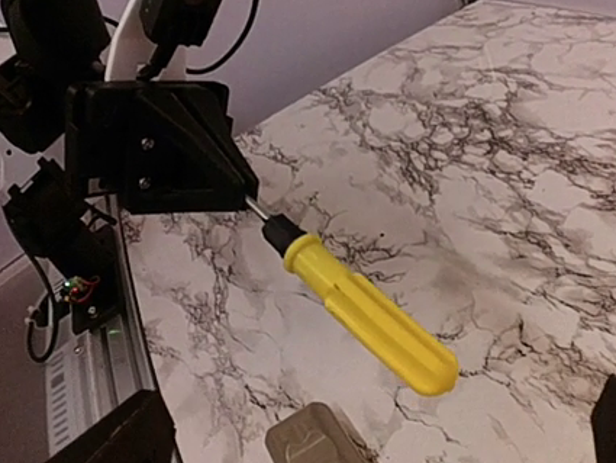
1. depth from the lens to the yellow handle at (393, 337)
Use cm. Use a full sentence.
The estimated depth of the yellow handle at (393, 337) from the camera is 16.7cm.
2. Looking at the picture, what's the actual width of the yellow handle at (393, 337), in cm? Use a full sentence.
The width across the yellow handle at (393, 337) works out to 1.8cm.
